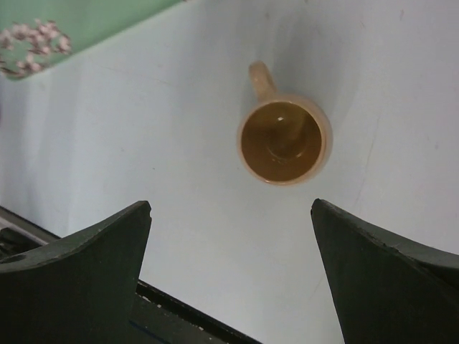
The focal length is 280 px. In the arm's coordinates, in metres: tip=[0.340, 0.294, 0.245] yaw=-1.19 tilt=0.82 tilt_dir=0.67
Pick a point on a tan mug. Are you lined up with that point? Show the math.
Tan mug: at (283, 140)
Where the gripper would land if lowered vertically: (273, 174)
Gap right in the image ≈ 0.002 m
Gap up in the image ≈ 0.036 m
Image right, in the arm's axes = (cos(yaw), sin(yaw)) = (cos(-1.19), sin(-1.19)) = (0.372, -0.928)
Image up, in the arm's axes = (-sin(yaw), cos(yaw)) = (0.928, 0.372)
Move = gap right × image right + gap up × image up = 0.002 × (0.372, -0.928) + 0.036 × (0.928, 0.372) = (0.034, 0.012) m
Goal = tip + move = (0.340, 0.294) + (0.034, 0.012) = (0.374, 0.306) m
Distance to move = √(0.034² + 0.012²) = 0.036 m
Lined up (within 0.02 m)? 0.036 ≥ 0.02, so no
